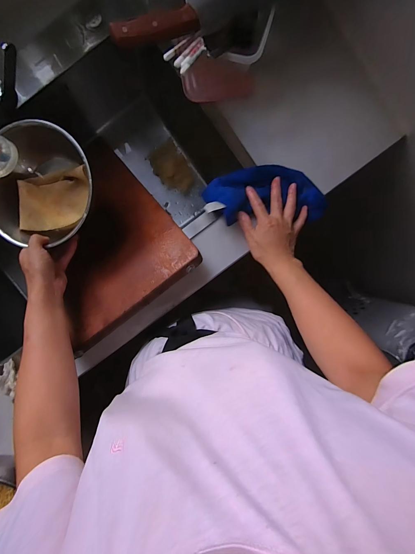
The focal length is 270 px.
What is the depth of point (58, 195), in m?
0.45
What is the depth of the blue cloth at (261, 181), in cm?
49.2
